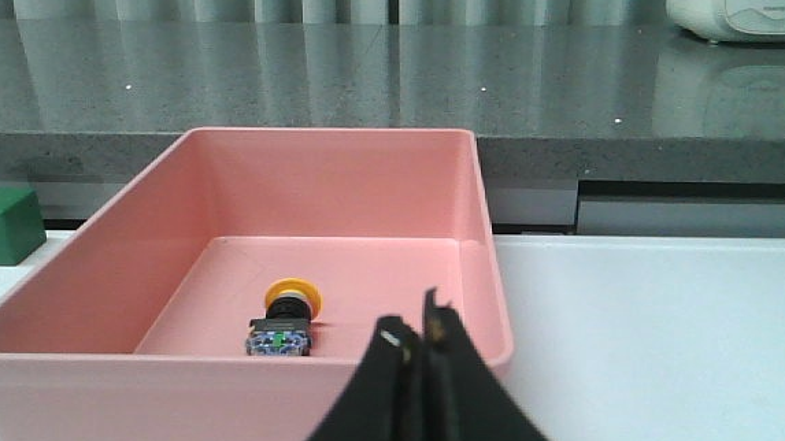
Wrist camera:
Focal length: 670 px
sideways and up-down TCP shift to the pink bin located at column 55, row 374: left by 15.0 centimetres, then down by 10.4 centimetres
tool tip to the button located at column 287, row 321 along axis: 26.4 centimetres
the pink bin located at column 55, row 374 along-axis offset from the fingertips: 13.8 centimetres
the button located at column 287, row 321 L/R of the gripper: left
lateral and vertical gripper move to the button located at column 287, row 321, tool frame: left by 8.0 centimetres, then down by 15.9 centimetres
